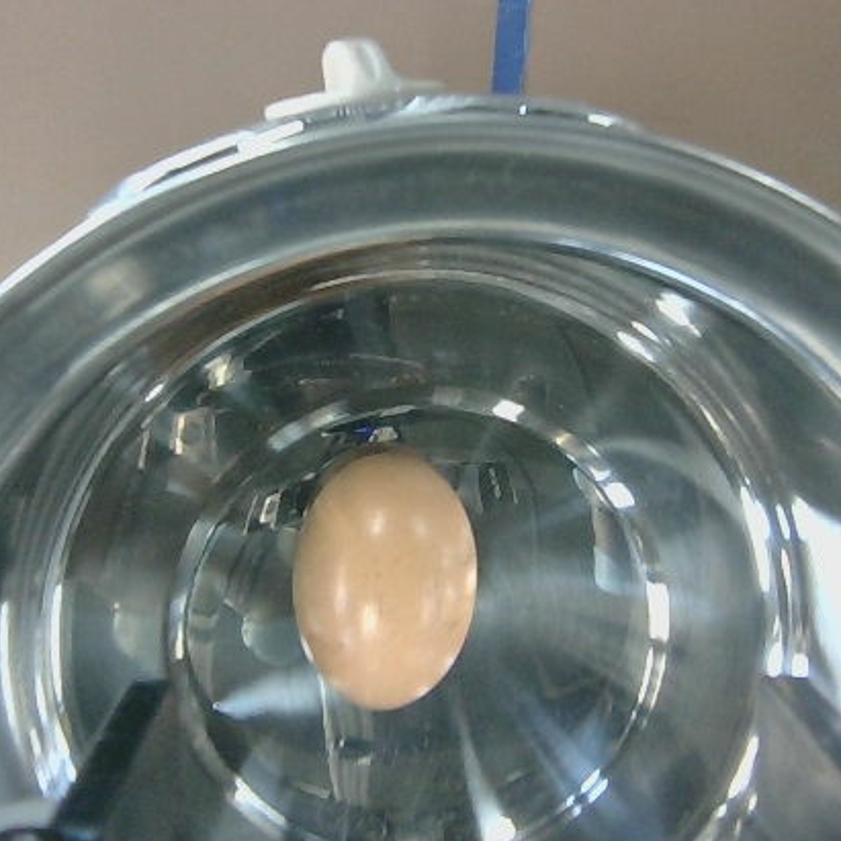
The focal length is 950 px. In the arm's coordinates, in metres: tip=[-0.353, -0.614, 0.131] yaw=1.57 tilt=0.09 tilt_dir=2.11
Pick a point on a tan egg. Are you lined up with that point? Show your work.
Tan egg: at (385, 571)
Where the gripper would land: (428, 605)
Error right in the image ≈ -0.010 m
Error up in the image ≈ 0.008 m
Image right, in the arm's axes = (cos(yaw), sin(yaw)) = (cos(1.57), sin(1.57)) = (0.001, 1.000)
Image up, in the arm's axes = (-sin(yaw), cos(yaw)) = (-1.000, 0.001)
Move = error right · image right + error up · image up = -0.010 · (0.001, 1.000) + 0.008 · (-1.000, 0.001) = (-0.008, -0.010) m
Target = tip + move = (-0.353, -0.614) + (-0.008, -0.010) = (-0.361, -0.624) m
Length of the move = √((-0.008)² + (-0.010)²) = 0.013 m
Lined up (within 0.02 m)? 0.013 < 0.02, so yes
